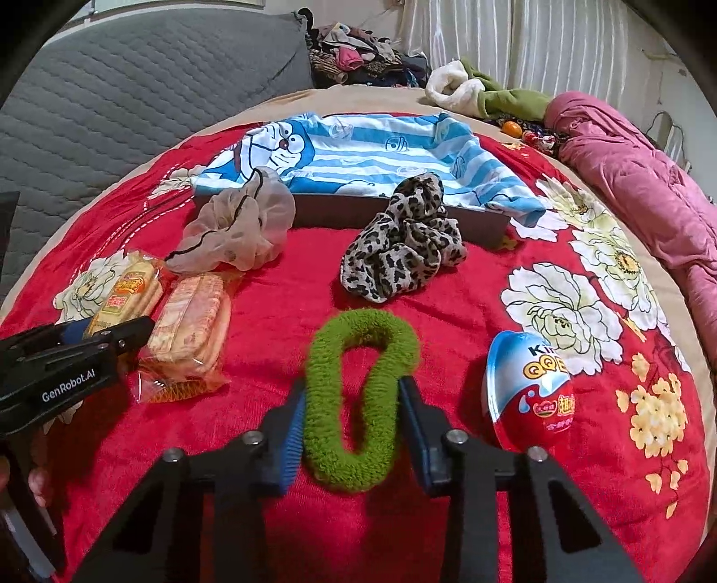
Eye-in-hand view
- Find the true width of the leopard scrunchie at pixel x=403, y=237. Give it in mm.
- 55 millimetres
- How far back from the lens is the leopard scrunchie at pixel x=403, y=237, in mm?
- 162 millimetres
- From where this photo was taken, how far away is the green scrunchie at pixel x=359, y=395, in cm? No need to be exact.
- 13 centimetres
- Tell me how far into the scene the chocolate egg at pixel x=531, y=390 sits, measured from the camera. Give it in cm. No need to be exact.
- 10 centimetres
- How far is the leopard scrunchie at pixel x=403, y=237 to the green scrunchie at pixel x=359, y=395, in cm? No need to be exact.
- 10 centimetres
